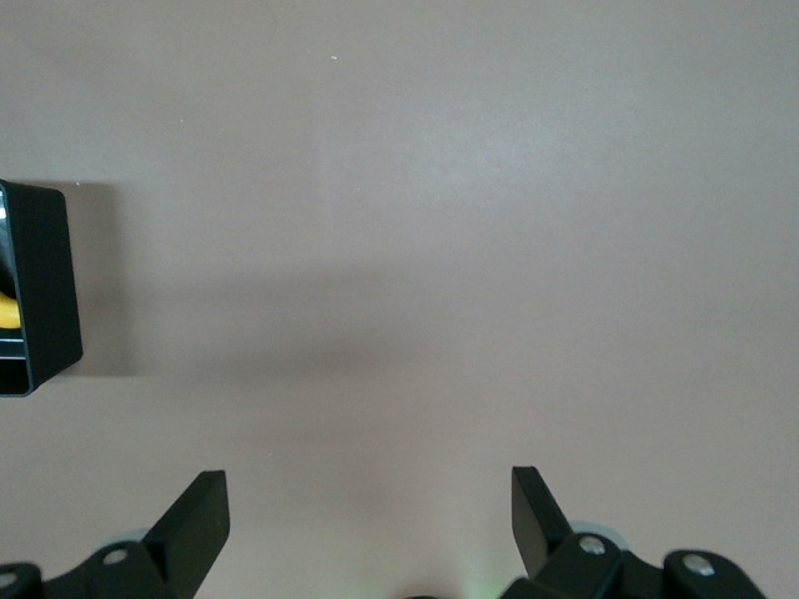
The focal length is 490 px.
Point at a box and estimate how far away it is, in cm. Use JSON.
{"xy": [39, 288], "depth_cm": 54.0}
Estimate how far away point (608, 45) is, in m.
0.55
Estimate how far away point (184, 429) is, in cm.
66.3
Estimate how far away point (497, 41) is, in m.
0.56
